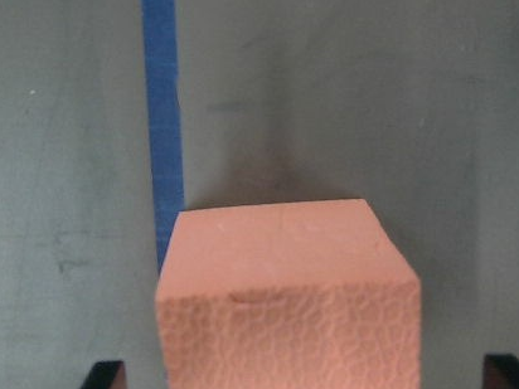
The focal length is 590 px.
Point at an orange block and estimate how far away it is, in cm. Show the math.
Location: (289, 302)
Edge pixels: (159, 332), (419, 330)
Span in the image = sqrt((419 - 159)^2 + (332 - 330)^2) = 260 px
True span ≈ 5.8 cm
Distance = focal length * true span / span in the image = 590 * 5.8 / 260 = 13.2 cm
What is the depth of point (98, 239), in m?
0.192
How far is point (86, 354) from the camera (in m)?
0.202
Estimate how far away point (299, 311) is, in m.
0.129
